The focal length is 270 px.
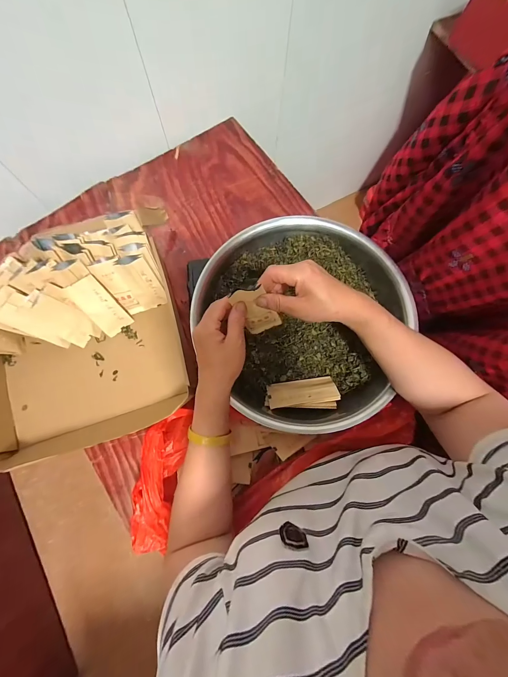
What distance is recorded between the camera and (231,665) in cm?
18.2

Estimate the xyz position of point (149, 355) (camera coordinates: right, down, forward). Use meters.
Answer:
(-0.191, 0.031, 0.487)

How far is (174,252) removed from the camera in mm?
533

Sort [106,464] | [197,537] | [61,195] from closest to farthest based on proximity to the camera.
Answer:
1. [197,537]
2. [106,464]
3. [61,195]

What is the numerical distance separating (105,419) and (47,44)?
69.7cm

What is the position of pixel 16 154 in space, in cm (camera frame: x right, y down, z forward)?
(-43.5, -33.6, 48.5)

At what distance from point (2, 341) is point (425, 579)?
2.040 feet

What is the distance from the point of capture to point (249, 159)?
22.58 inches

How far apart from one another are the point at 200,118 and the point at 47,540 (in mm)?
1317

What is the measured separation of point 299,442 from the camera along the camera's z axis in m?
0.423

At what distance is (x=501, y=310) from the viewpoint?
358 mm

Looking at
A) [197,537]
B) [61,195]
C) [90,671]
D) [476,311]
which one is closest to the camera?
[197,537]

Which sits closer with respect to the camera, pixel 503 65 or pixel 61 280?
pixel 503 65

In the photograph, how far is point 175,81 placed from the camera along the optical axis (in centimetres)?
59.3

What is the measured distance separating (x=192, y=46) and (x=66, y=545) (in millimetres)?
1411

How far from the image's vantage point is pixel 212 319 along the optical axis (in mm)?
324

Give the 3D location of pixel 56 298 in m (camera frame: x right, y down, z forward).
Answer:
(-0.312, -0.064, 0.419)

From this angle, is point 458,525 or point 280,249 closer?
point 458,525

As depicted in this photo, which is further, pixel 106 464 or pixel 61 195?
pixel 61 195

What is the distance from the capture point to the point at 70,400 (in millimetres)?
466

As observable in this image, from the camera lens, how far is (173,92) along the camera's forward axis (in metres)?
0.604

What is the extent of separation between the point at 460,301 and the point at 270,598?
0.426m

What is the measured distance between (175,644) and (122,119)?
2.797 feet
